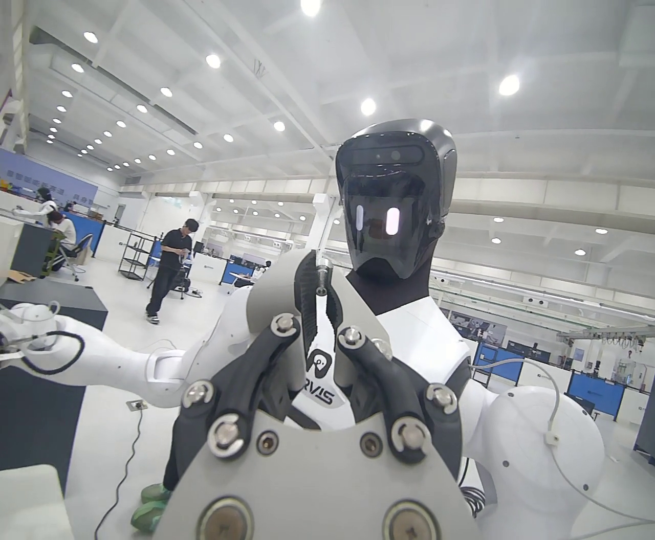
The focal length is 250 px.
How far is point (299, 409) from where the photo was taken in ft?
0.979

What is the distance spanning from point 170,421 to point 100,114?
8.096 meters

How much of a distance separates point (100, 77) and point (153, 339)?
5.923 meters

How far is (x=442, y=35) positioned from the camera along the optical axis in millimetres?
2841

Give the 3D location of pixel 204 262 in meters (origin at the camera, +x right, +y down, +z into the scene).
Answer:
(-3.203, -0.289, 6.841)

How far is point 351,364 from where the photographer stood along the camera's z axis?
8.7 centimetres

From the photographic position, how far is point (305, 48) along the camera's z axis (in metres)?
3.544

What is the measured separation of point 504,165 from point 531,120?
1.020 meters

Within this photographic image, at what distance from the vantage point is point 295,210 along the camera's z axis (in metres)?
7.445

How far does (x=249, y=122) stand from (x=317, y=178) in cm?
228.2

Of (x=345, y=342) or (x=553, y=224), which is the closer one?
(x=345, y=342)

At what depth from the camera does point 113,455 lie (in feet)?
4.151

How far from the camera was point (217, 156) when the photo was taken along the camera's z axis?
7147 mm

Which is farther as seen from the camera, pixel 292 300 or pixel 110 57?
pixel 110 57

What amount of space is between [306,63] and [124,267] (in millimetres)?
5318

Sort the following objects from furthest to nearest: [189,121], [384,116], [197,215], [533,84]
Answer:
1. [197,215]
2. [189,121]
3. [384,116]
4. [533,84]

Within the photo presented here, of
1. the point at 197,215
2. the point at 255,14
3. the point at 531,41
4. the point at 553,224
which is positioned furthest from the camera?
the point at 197,215

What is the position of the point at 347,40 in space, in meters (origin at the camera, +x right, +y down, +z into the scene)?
(0.409, -3.291, 3.294)

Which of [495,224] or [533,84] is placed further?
[495,224]

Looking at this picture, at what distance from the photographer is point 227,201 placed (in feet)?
25.313

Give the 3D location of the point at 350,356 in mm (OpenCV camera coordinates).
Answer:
(11, 30, 86)

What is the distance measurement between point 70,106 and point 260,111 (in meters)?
5.311

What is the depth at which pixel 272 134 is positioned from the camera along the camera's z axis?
572.2 cm
